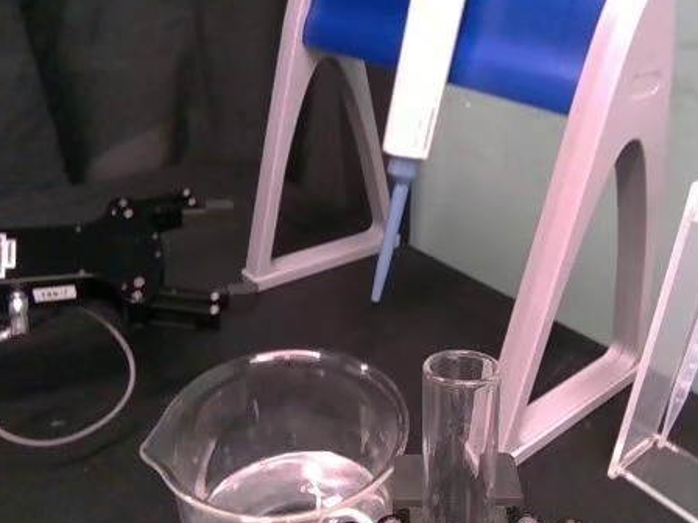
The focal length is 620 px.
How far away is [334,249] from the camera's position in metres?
0.63

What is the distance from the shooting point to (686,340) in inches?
12.44

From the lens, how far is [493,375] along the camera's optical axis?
138mm

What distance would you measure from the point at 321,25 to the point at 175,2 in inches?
14.29

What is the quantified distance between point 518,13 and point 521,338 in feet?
0.59

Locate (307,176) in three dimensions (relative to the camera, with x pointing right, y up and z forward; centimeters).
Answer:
(-6.2, 13.1, 96.8)

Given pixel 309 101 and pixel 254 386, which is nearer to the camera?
pixel 254 386

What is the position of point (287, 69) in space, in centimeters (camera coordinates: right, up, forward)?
(-4.8, 15.3, 50.0)

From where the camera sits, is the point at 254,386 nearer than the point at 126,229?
Yes

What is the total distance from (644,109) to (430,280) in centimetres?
31.0

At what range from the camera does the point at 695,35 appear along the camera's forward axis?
0.62 meters

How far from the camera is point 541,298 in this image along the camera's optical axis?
0.33 meters

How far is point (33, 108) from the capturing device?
71.6cm

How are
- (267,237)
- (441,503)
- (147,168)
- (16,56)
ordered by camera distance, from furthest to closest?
(147,168) → (16,56) → (267,237) → (441,503)

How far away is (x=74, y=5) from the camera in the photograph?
70.6cm

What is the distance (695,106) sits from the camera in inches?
25.34

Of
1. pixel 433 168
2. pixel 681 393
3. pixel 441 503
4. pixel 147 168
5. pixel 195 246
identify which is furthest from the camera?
pixel 433 168

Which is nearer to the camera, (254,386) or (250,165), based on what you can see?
(254,386)

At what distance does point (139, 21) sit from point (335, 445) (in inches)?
24.93

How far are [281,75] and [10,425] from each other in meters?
0.32

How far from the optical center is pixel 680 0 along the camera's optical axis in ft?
2.05

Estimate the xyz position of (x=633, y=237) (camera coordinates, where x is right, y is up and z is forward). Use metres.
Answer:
(0.180, 0.015, 0.373)

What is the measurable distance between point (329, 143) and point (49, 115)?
1.267ft
